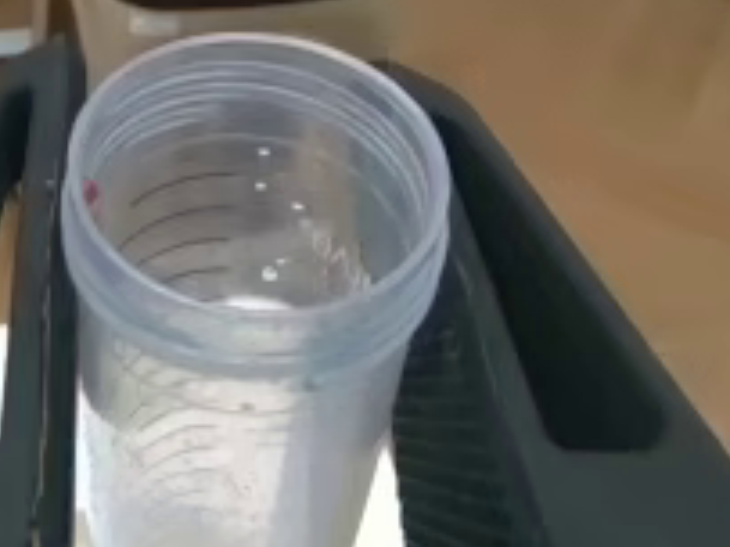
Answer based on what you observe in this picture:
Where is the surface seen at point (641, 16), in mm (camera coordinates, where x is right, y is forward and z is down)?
(442, 1996, -424)

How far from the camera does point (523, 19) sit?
192.8 cm

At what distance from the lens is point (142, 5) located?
3.313 feet

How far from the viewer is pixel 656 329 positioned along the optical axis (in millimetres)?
1461

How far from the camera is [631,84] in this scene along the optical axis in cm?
184.1

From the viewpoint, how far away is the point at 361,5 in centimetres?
108.9

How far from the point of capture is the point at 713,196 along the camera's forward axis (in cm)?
167.7

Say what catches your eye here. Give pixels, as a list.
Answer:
- tube [246,354]

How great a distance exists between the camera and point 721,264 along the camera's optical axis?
5.179 feet

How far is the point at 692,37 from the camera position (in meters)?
1.96
